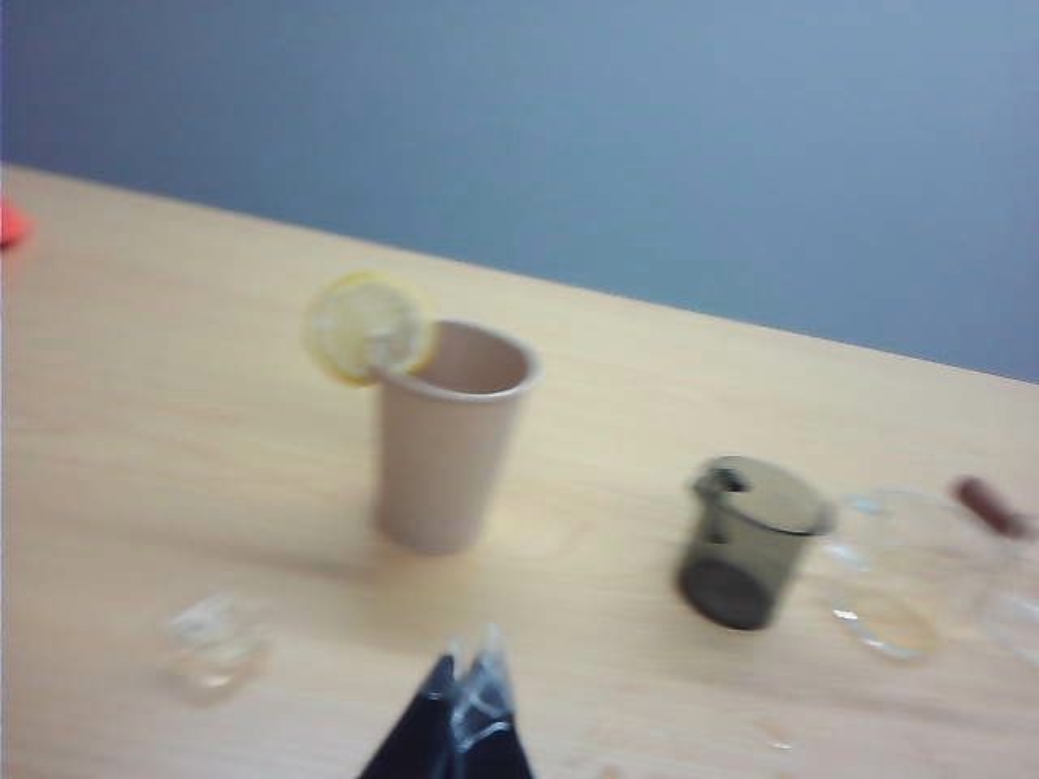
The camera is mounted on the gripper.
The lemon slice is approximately 5.2 cm in width.
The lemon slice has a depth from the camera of 31.5 cm.
